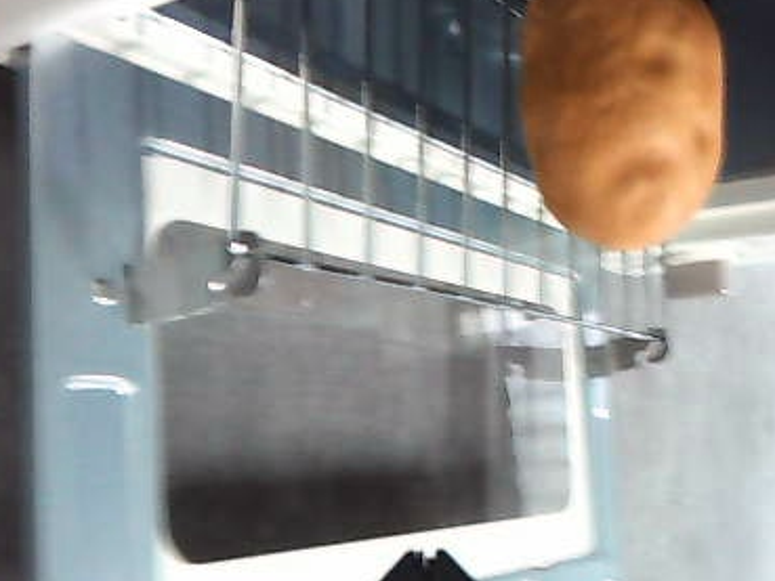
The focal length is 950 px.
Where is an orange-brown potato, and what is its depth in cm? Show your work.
Pixel: (624, 91)
Edge pixels: (519, 93), (725, 93)
Apparent size = 725 - 519 = 206 px
Physical size ~ 6.0 cm
Distance = focal length * physical size / apparent size = 950 * 6.0 / 206 = 27.7 cm
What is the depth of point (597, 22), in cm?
26.5
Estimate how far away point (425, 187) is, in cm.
34.3
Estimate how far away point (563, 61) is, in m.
0.27
